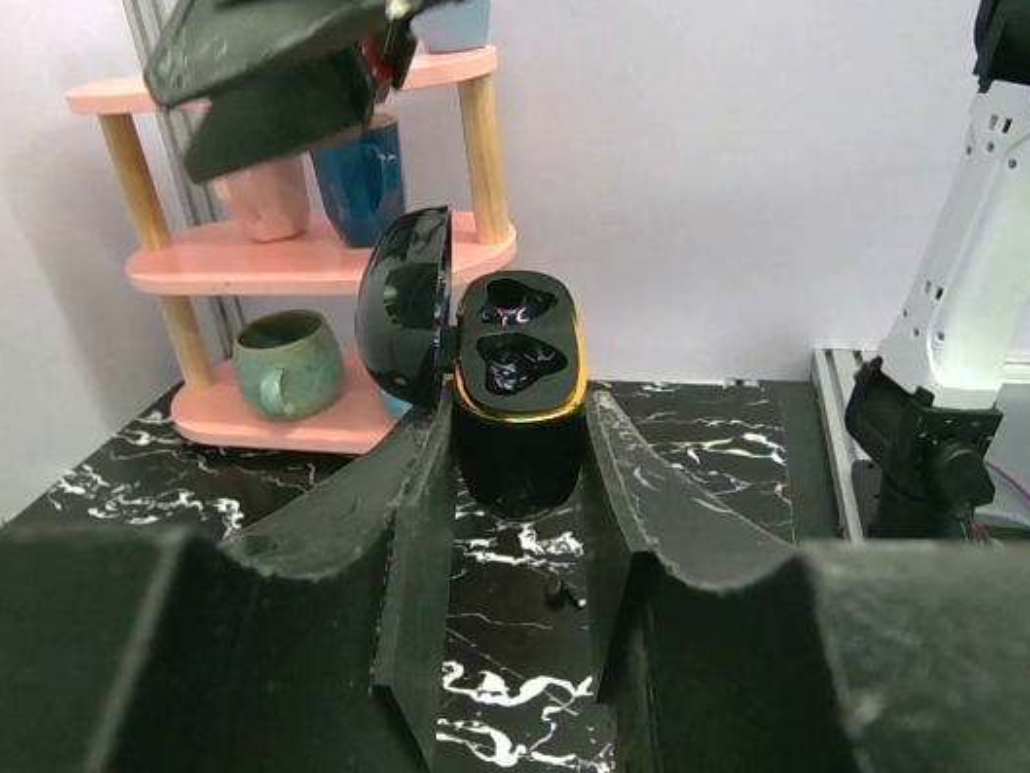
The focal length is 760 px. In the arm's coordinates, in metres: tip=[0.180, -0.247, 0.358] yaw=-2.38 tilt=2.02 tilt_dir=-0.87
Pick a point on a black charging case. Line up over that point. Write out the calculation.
Black charging case: pixel (520, 361)
Going straight down, the gripper lands at: (516, 411)
Offset right in the image ≈ 0.003 m
Offset up in the image ≈ -0.010 m (measured parallel to the ground, though from here the point appears above the landing spot)
Image right, in the arm's axes = (cos(yaw), sin(yaw)) = (cos(-2.38), sin(-2.38)) = (-0.724, -0.690)
Image up, in the arm's axes = (-sin(yaw), cos(yaw)) = (0.690, -0.724)
Move = offset right × image right + offset up × image up = 0.003 × (-0.724, -0.690) + (-0.010) × (0.690, -0.724) = (-0.009, 0.005) m
New position = tip + move = (0.180, -0.247) + (-0.009, 0.005) = (0.171, -0.242) m
Distance to move = √((-0.009)² + 0.005²) = 0.010 m
Lined up already (within 0.02 m)? 0.010 < 0.02, so yes
